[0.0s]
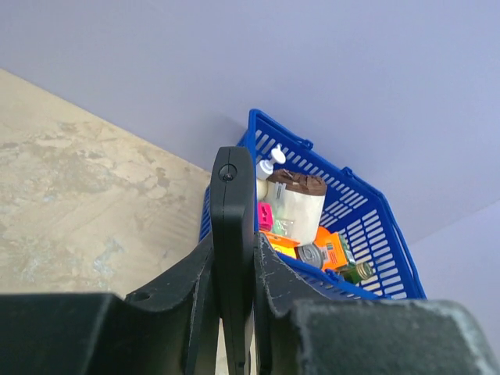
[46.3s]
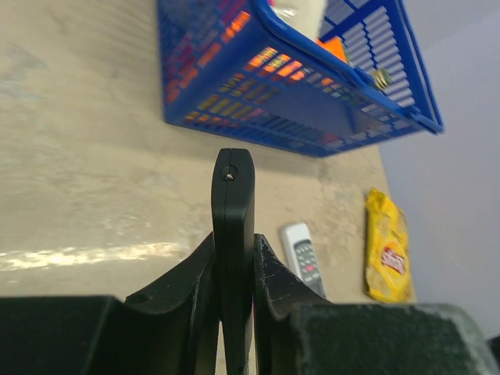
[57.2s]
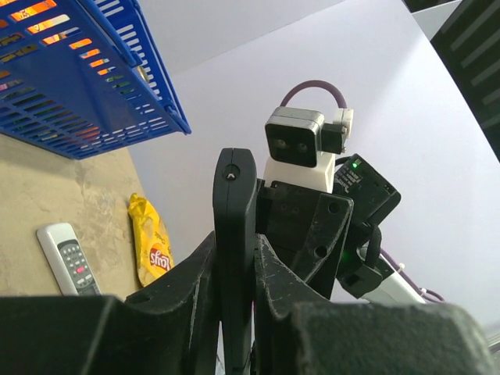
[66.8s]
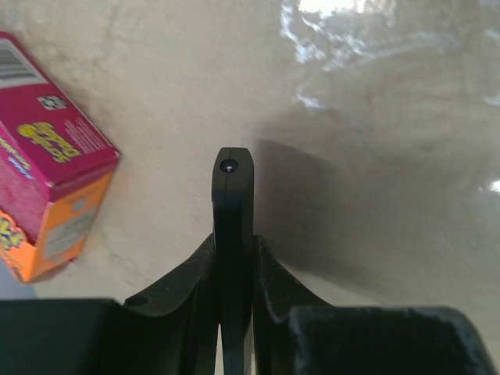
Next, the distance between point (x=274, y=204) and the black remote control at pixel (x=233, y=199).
My estimate is 5.5 centimeters.
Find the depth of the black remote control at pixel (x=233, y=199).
Maybe 8.5 centimeters.
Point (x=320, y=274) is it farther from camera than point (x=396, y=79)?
Yes.
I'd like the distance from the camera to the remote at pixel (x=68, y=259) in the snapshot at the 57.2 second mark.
38.2 centimeters from the camera.
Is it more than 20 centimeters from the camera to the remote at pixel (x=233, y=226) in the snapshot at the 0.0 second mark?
No.
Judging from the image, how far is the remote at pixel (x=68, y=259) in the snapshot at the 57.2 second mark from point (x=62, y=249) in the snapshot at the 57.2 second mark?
Somewhere around 1.5 centimeters.
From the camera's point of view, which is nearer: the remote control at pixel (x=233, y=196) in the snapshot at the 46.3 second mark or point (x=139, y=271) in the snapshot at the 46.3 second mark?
The remote control at pixel (x=233, y=196) in the snapshot at the 46.3 second mark sits closer.
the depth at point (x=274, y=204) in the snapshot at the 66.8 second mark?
The camera is 13.7 centimeters from point (x=274, y=204) in the snapshot at the 66.8 second mark.
